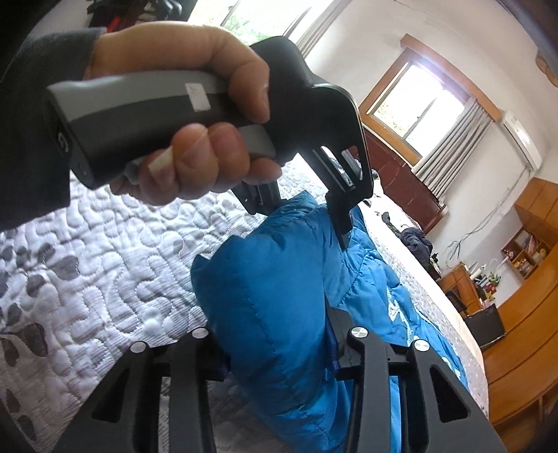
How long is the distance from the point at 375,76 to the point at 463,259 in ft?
9.279

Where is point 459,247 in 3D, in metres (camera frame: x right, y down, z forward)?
(2.430, 0.136, 2.129)

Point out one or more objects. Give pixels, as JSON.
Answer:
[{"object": "bedspread", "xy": [115, 265]}, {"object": "dark sleeve", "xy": [31, 105]}]

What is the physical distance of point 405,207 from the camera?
7.801 ft

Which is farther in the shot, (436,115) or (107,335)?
(436,115)

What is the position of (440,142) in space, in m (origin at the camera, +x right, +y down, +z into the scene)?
(1.915, -1.125, 1.833)

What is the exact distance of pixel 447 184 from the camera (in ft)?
6.385

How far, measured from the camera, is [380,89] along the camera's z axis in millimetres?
2235

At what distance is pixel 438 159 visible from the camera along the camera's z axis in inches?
75.14

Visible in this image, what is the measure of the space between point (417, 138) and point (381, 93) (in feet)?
2.701

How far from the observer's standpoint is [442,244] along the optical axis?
2.272 metres

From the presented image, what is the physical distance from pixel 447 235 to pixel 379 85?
7.459 ft

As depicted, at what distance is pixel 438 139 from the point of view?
2.001 meters

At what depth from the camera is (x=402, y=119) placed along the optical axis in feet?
7.367

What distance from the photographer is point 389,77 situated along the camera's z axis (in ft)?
6.818

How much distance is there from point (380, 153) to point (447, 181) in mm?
942
